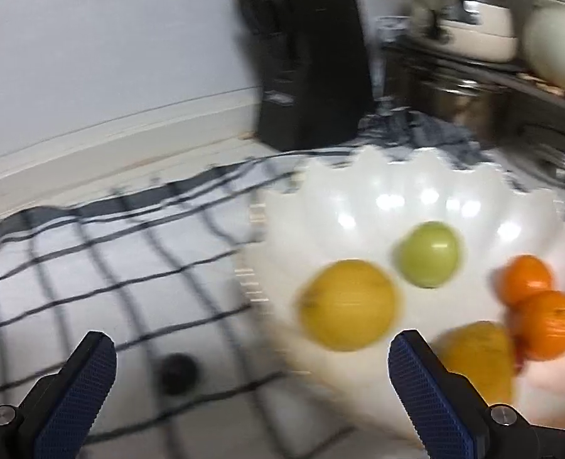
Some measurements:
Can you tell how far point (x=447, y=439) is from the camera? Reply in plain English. In this image, the depth of point (x=447, y=439) is roughly 7.3 centimetres.
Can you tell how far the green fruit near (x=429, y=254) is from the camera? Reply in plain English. In this image, the depth of the green fruit near (x=429, y=254) is roughly 26.2 centimetres.
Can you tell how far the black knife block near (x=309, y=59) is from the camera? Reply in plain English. In this image, the depth of the black knife block near (x=309, y=59) is roughly 40.5 centimetres.
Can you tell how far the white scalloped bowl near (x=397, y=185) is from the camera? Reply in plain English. In this image, the depth of the white scalloped bowl near (x=397, y=185) is roughly 33.0 centimetres.
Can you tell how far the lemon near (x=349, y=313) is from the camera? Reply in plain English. In this image, the depth of the lemon near (x=349, y=313) is roughly 20.0 centimetres.
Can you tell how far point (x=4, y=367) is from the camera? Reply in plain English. In this image, the depth of point (x=4, y=367) is roughly 20.7 centimetres.
